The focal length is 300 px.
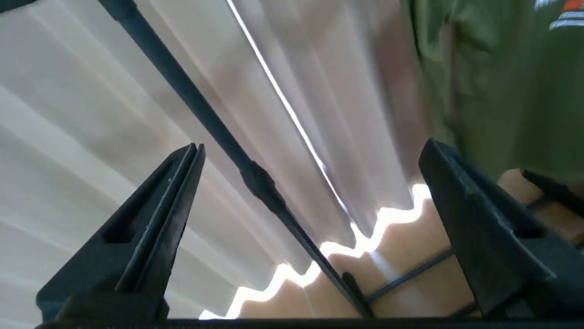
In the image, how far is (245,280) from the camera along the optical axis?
42.73 inches

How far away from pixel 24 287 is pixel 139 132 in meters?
0.56

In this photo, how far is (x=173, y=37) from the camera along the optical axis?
52.1cm

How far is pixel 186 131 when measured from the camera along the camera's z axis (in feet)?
2.13

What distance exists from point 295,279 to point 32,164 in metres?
0.88

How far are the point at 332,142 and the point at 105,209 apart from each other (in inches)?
23.00

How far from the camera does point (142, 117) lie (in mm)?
598

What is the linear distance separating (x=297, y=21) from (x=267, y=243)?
27.24 inches

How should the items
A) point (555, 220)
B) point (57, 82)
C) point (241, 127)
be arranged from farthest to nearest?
point (555, 220)
point (241, 127)
point (57, 82)

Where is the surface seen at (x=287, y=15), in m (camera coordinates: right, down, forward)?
(0.000, -0.278, 0.556)

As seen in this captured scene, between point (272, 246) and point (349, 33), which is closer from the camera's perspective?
point (349, 33)

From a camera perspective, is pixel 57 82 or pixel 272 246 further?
pixel 272 246

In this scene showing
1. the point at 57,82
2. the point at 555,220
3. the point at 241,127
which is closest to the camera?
the point at 57,82

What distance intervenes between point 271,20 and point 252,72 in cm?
11.1

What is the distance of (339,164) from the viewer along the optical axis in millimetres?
846

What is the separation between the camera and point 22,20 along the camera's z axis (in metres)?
0.44

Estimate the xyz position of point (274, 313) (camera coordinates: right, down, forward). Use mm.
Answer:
(-51, 552, 1084)

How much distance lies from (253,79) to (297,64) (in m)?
0.10

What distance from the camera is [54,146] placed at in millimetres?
578

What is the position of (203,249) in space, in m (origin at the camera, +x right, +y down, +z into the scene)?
(-0.260, 0.262, 0.903)

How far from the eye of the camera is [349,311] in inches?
38.74

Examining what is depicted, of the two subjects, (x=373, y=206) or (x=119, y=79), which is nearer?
(x=119, y=79)

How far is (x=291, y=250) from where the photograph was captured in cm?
106.6
